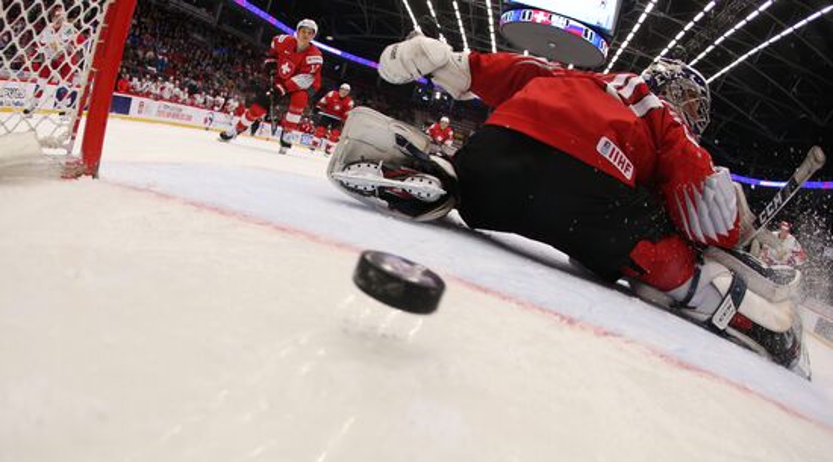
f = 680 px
need distance pixel (x=311, y=396) to the hockey puck @ (x=399, y=282)
Round it. Reply in plain English.
=> Looks like 11 centimetres.
need distance pixel (x=217, y=387) to pixel (x=317, y=388)
Round it. Reply in plain English.
=> Looks like 8 centimetres.
Distance from camera to pixel (x=311, y=396): does it exceed 70 centimetres? Answer yes or no.
=> no
Work out how far the hockey puck @ (x=399, y=282) is from the camera's viewpoint. Round it. Reply in plain English.
=> About 56 centimetres.
